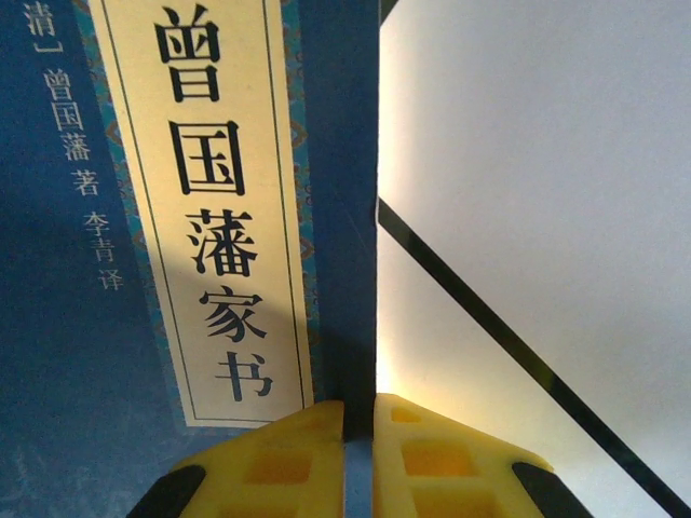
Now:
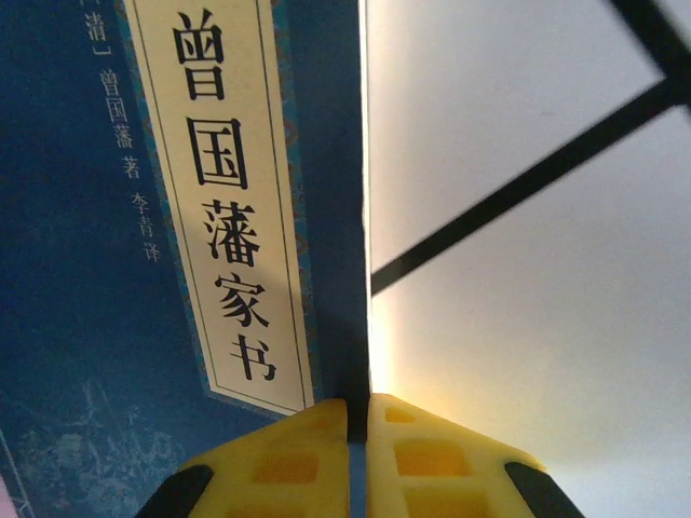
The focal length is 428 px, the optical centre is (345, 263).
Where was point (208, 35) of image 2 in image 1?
moved
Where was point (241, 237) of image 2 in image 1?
moved
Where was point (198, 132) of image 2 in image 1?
moved
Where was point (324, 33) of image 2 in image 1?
moved
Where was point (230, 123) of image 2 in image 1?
moved
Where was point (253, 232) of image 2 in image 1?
moved
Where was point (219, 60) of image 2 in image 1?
moved
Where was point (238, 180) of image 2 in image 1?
moved
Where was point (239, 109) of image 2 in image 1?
moved
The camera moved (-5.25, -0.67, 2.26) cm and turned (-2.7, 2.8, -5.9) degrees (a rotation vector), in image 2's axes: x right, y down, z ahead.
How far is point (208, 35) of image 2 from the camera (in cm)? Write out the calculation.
In image 1: it moved, so can't triangulate
Depth ≈ 6.7 cm
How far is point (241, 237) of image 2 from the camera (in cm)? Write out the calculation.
In image 1: it moved, so can't triangulate
Depth ≈ 8.1 cm
